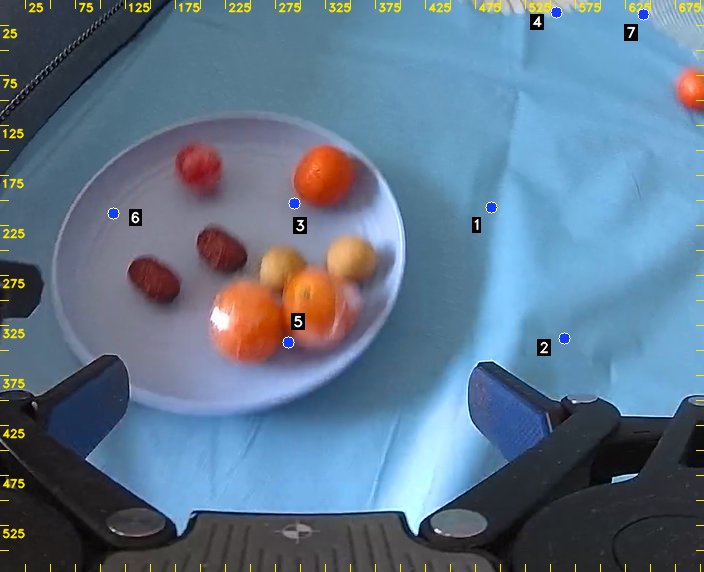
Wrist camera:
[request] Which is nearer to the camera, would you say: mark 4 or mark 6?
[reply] mark 6
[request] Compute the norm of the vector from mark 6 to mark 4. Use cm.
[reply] 42.7cm
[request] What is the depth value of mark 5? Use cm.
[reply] 27.7cm
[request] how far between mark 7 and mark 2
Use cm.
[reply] 38.7cm
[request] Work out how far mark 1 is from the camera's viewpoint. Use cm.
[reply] 33.8cm
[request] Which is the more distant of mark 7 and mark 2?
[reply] mark 7
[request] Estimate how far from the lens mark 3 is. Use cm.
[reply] 32.5cm
